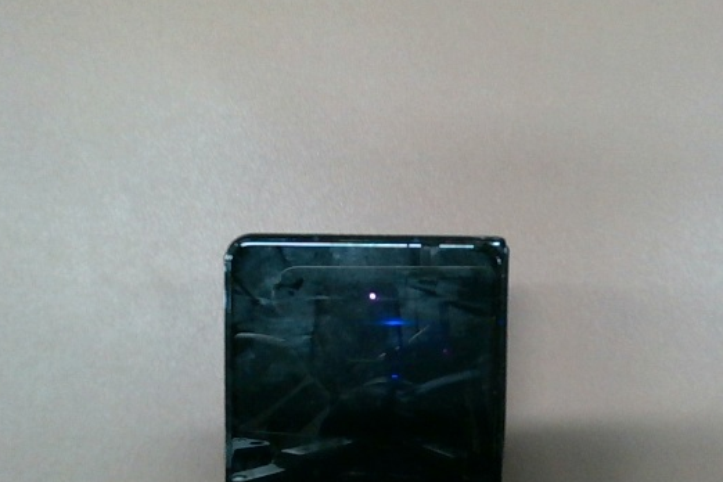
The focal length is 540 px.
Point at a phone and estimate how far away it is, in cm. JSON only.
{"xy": [366, 342], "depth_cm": 12.9}
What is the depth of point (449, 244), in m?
0.128
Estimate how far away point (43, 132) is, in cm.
17.2
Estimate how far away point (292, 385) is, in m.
0.130
